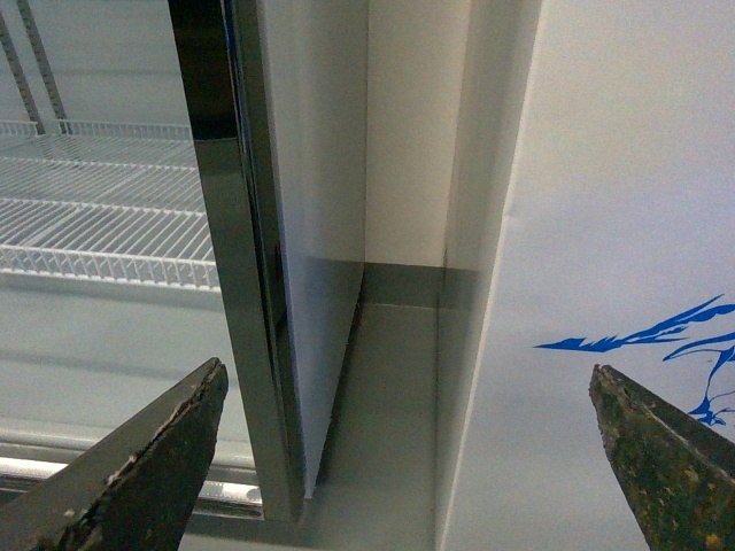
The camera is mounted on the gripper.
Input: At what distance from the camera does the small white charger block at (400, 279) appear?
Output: I don't see any small white charger block in this image.
